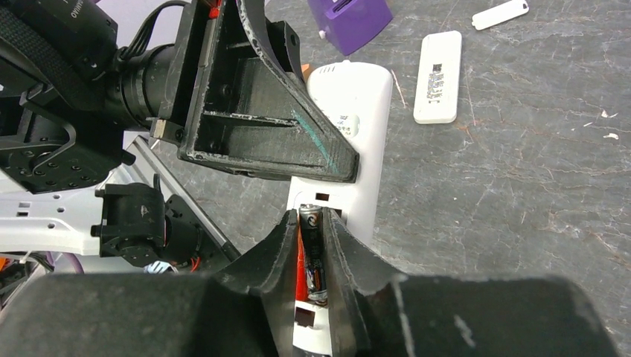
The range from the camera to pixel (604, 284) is 27.3 centimeters.
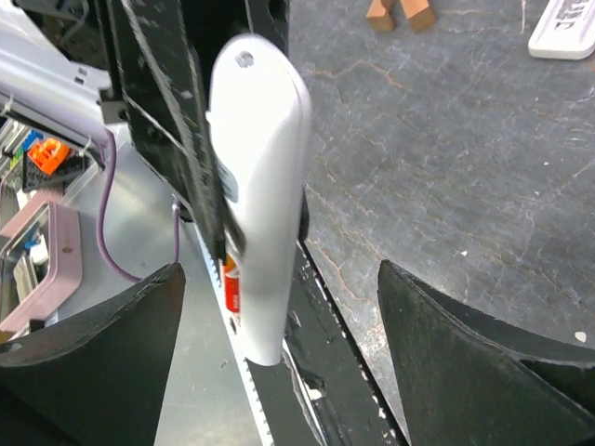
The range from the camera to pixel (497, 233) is 33.5 centimeters.
